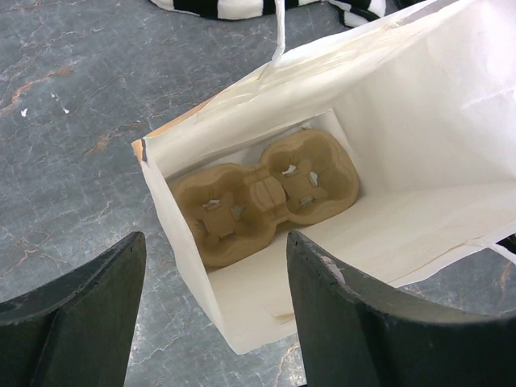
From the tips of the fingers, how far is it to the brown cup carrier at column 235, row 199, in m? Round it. About 0.26 m
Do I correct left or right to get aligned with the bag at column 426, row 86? Right
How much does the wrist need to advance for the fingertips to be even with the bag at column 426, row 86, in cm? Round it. About 14 cm
